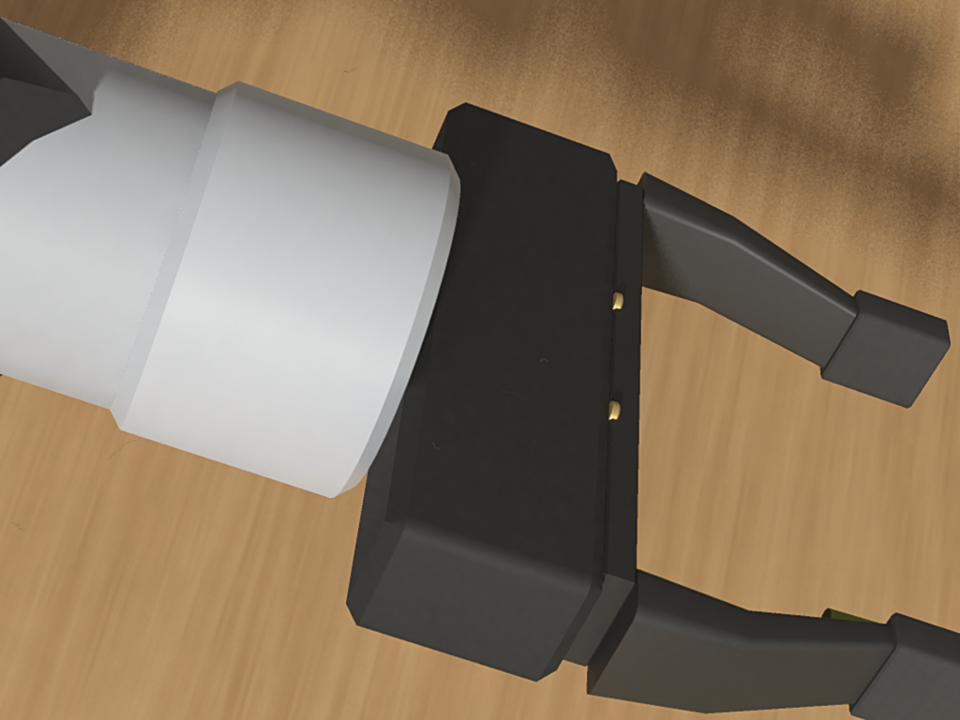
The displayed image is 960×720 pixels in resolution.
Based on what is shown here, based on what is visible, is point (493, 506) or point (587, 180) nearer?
point (493, 506)

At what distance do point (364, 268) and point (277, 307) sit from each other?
0.054 ft

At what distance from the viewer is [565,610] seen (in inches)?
14.43

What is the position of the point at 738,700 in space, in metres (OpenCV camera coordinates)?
(0.045, 0.059, 0.383)

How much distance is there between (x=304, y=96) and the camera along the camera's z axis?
69.5 cm

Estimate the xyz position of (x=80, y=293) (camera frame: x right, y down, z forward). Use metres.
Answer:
(-0.069, -0.011, 0.381)

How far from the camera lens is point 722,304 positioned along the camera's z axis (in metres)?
0.48

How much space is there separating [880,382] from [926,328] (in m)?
0.02

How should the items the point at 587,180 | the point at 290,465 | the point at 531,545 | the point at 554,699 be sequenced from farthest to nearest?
the point at 554,699 > the point at 587,180 > the point at 290,465 > the point at 531,545

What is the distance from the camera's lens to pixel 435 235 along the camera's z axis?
389mm

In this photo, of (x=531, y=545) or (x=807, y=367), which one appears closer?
(x=531, y=545)

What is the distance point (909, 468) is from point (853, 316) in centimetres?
16.2

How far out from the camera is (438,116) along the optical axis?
68.9cm

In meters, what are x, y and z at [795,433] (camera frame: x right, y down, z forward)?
(0.089, 0.021, 0.624)

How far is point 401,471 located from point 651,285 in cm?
12.2

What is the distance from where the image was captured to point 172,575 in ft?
1.99

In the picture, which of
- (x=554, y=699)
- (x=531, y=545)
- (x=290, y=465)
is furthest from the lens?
(x=554, y=699)

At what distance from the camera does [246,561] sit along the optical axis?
1.993 ft

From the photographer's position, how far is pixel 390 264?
1.261 ft

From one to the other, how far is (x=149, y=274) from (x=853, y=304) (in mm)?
162

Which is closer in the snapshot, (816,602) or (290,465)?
(290,465)

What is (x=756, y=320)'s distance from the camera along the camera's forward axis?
475 mm
